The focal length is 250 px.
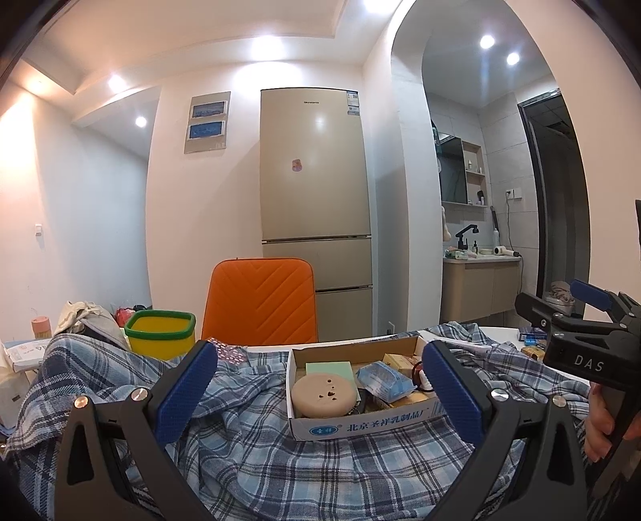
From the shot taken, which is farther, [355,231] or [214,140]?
[214,140]

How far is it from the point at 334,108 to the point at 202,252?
1236mm

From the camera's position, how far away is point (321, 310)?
1.182 meters

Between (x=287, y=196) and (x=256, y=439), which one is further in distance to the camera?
(x=287, y=196)

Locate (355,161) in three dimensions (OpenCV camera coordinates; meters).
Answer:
(0.174, -0.538, 1.129)

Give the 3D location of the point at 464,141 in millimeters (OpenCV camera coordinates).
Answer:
(1279, -1147, 1692)

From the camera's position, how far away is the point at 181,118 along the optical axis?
139.4 centimetres

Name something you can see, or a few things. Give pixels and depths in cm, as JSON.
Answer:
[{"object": "plaid shirt", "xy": [248, 433], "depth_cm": 24.8}]

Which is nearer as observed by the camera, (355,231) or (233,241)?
(355,231)

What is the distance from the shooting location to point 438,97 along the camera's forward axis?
1683 mm

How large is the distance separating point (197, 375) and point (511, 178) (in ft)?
7.953

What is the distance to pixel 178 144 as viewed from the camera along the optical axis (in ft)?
4.668

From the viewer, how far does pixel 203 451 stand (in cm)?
19.0

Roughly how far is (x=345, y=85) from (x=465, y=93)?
1.161m

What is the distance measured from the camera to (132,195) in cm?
257.0

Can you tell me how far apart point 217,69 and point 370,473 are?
2357 millimetres

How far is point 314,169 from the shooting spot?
110.3 cm

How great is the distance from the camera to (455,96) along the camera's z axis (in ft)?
5.402
